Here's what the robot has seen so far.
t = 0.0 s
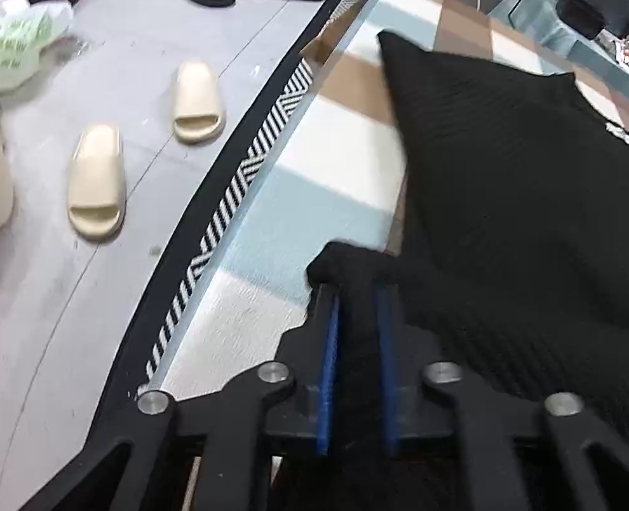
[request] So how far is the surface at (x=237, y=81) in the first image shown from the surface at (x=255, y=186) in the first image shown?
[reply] 0.969 metres.
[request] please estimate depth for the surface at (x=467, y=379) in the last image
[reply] 0.077 metres.
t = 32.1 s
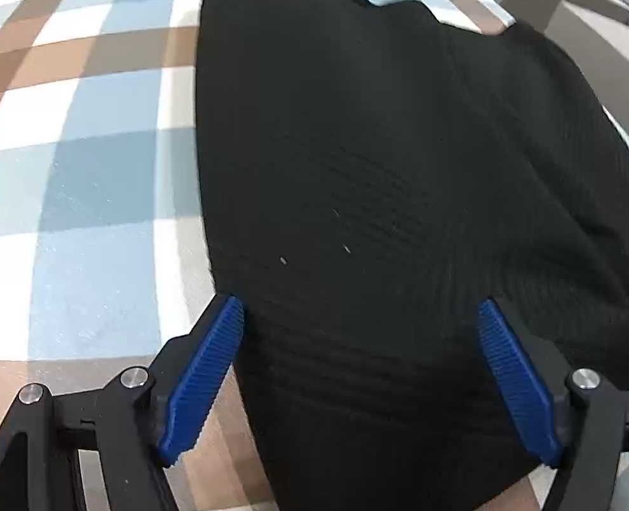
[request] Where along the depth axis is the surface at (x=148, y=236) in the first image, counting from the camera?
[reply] 0.769 metres.
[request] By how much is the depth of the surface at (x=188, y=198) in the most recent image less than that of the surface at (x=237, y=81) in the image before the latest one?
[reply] 0.838 metres.
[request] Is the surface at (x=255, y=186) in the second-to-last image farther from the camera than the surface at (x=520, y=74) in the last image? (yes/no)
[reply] No.
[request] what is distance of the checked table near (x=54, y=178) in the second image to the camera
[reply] 0.202 metres.
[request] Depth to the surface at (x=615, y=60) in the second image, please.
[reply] 0.398 metres.
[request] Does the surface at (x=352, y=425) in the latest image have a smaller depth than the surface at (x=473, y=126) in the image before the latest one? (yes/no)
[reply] Yes.
